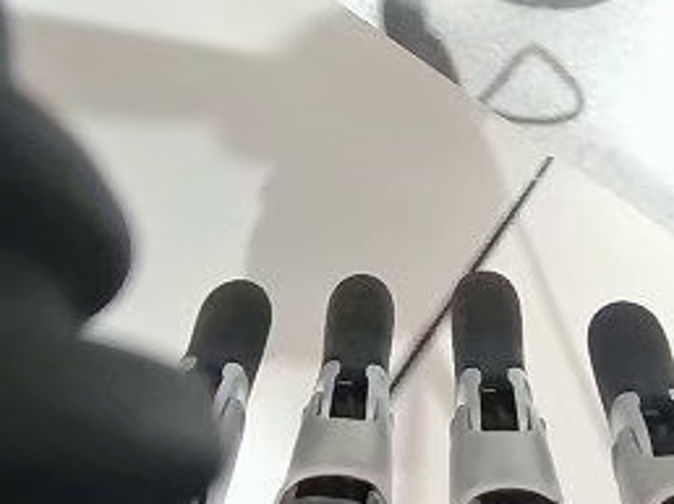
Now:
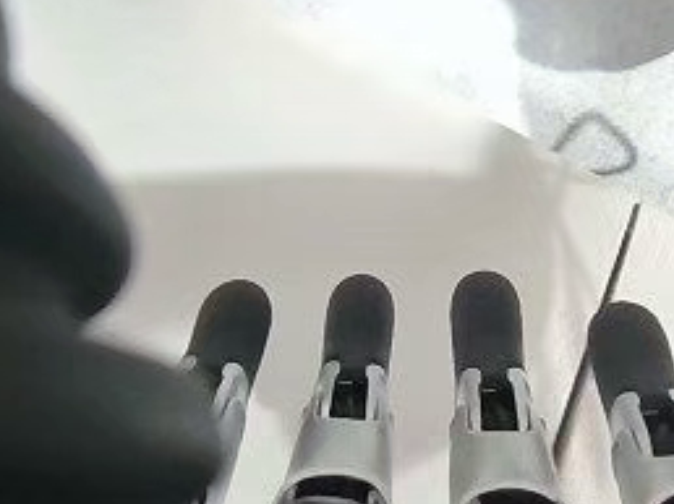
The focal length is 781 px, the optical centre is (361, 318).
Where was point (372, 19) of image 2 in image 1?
out of view
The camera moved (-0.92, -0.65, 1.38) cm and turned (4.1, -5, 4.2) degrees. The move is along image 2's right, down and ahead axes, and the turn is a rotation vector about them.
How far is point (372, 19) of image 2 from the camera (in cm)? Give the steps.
In image 1: out of view, so can't triangulate
Depth ~ 56.9 cm
